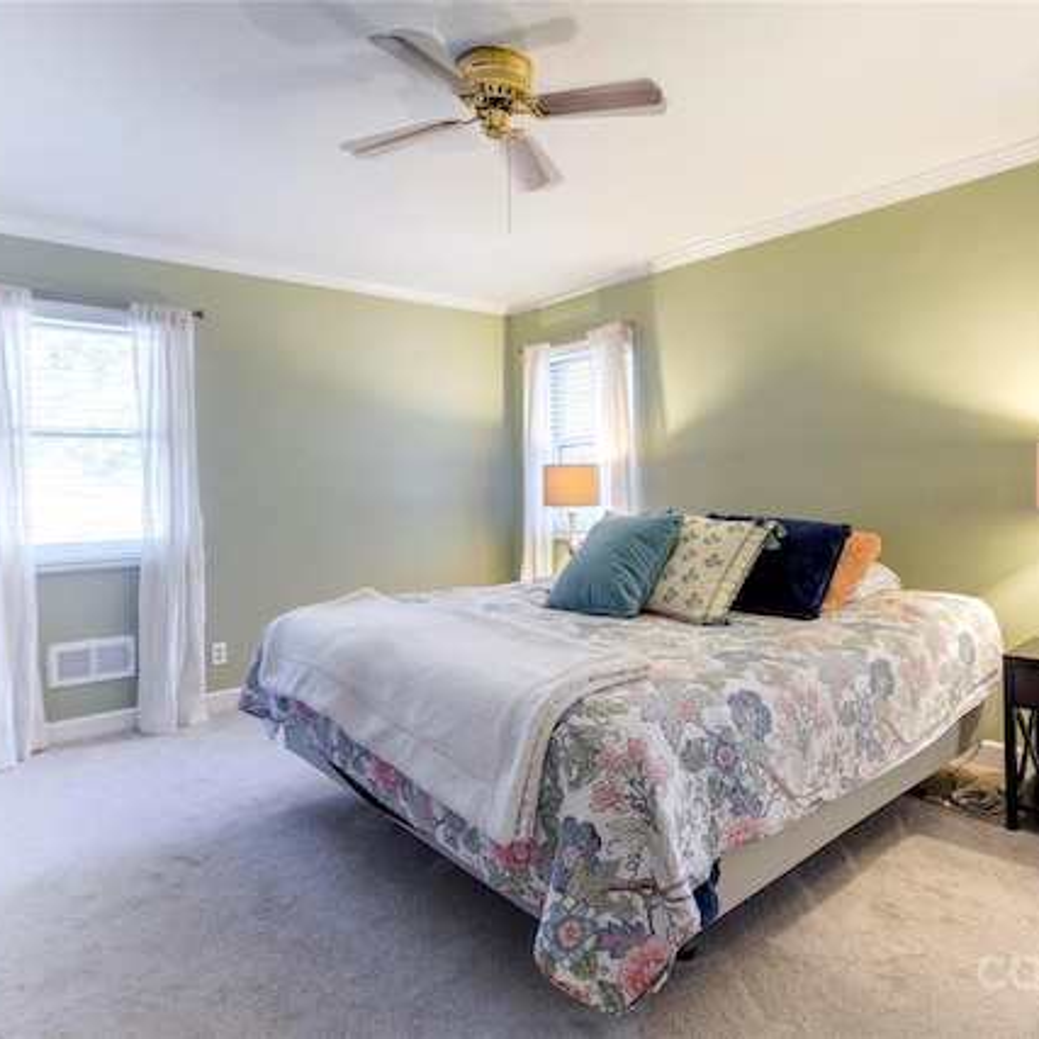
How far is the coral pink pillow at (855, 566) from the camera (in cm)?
296.3
